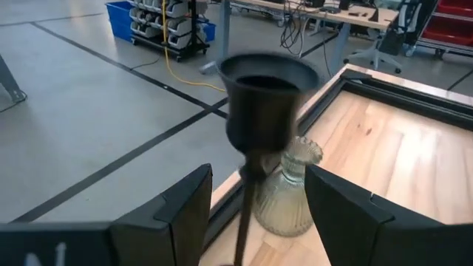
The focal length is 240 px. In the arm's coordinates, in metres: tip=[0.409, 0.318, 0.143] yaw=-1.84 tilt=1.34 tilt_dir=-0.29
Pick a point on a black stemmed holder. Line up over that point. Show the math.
Black stemmed holder: at (265, 96)
Going straight down, the gripper lands at: (260, 176)
Offset right in the image ≈ -0.005 m, after correcting for the viewing angle (in raw pixels, the point is right of the landing spot)
Offset up in the image ≈ -0.017 m, after correcting for the viewing angle (in raw pixels, the point is above the landing spot)
Image right, in the arm's axes = (cos(yaw), sin(yaw)) = (cos(-1.84), sin(-1.84)) = (-0.266, -0.964)
Image up, in the arm's axes = (-sin(yaw), cos(yaw)) = (0.964, -0.266)
Move = offset right · image right + offset up · image up = -0.005 · (-0.266, -0.964) + (-0.017) · (0.964, -0.266) = (-0.015, 0.009) m
Goal = tip + move = (0.409, 0.318) + (-0.015, 0.009) = (0.394, 0.327) m
Distance to move = √((-0.015)² + 0.009²) = 0.017 m
Lined up before moving (within 0.02 m)? 0.017 < 0.02, so yes
